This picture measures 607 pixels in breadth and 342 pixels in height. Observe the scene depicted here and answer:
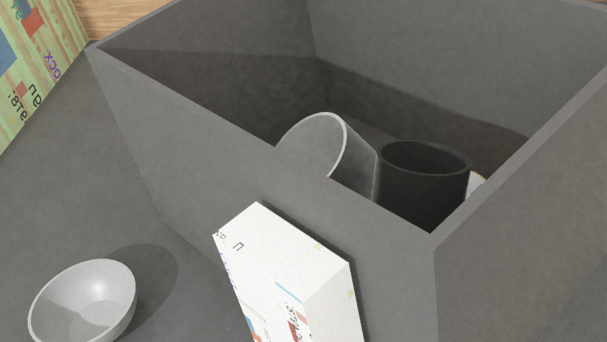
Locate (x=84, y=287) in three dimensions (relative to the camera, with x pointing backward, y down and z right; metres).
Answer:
(-0.623, 0.115, -0.216)

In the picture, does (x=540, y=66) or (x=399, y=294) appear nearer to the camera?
(x=399, y=294)

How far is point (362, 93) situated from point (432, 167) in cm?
24.9

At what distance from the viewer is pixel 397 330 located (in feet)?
1.33

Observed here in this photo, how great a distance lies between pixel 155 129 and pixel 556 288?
13.79 inches

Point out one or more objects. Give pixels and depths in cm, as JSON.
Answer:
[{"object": "bowl", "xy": [85, 304], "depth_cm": 62.0}]

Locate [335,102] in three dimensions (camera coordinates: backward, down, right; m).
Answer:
(-0.781, -0.084, 0.039)

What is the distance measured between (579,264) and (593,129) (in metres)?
0.15

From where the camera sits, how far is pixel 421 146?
19.41 inches

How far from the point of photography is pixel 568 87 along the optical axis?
51.4 cm

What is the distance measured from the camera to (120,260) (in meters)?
0.66

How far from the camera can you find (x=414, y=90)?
0.66m

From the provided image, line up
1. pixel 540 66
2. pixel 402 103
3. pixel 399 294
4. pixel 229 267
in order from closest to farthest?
pixel 399 294, pixel 229 267, pixel 540 66, pixel 402 103

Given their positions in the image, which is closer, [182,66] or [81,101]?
[182,66]

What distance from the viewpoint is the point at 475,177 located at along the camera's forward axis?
0.56 m

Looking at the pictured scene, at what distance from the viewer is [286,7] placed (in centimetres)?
68.9

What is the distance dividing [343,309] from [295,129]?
204 mm

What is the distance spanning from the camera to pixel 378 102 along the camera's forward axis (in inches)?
28.17
